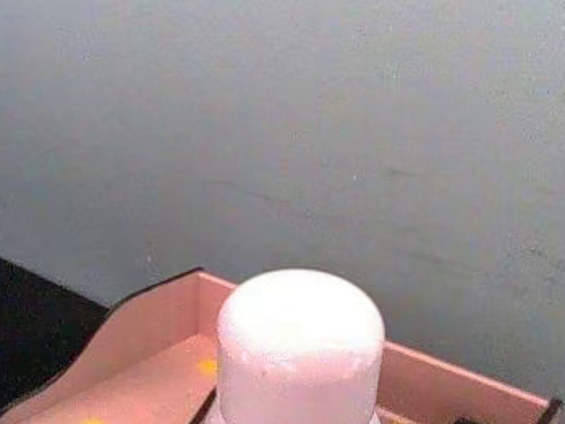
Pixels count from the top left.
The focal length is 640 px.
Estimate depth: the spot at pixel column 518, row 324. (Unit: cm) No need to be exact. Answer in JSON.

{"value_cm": 45}

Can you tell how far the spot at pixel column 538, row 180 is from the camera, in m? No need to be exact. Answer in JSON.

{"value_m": 0.42}

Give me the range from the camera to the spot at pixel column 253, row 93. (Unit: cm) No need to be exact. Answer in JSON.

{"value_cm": 54}

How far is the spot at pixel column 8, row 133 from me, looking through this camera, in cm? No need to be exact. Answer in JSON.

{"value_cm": 77}

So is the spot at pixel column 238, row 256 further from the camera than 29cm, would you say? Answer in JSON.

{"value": true}

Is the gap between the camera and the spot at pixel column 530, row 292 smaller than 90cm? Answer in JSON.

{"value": true}

